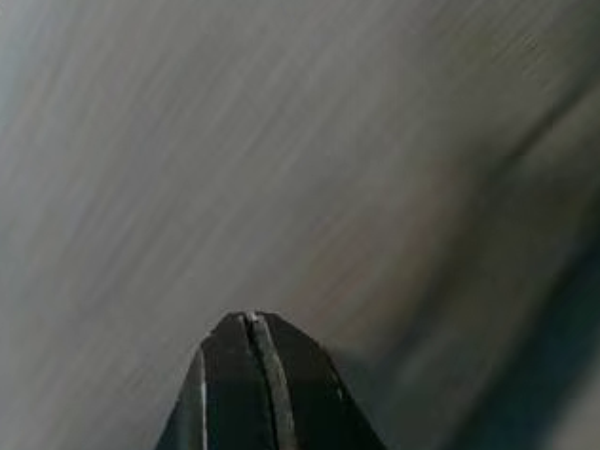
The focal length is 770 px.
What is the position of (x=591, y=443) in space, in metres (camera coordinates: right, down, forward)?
(0.045, 0.035, 0.129)

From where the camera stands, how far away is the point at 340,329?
11.7 cm

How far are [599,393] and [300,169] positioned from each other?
2.39 inches

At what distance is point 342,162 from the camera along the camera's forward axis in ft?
0.377

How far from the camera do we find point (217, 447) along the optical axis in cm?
7.8

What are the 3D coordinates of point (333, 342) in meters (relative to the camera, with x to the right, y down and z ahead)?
(0.005, 0.018, 0.117)

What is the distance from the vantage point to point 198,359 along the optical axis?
3.57 inches

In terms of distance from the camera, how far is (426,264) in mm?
116

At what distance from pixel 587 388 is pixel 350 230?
0.049 m

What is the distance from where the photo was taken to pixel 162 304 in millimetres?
116

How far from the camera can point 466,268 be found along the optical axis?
0.119m

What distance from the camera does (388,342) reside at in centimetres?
11.9

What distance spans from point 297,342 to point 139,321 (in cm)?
3.2

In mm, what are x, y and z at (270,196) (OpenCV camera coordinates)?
(-5, -4, 116)

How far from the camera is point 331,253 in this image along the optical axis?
4.47 inches
